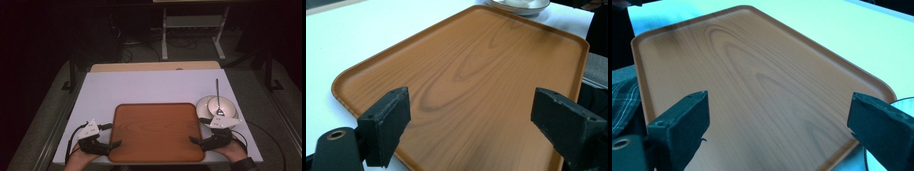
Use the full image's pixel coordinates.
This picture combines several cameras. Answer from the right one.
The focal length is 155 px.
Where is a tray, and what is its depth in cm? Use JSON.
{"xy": [754, 81], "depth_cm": 22.5}
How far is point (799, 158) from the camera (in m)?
0.15
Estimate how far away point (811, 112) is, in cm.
18.5
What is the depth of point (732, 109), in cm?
19.4
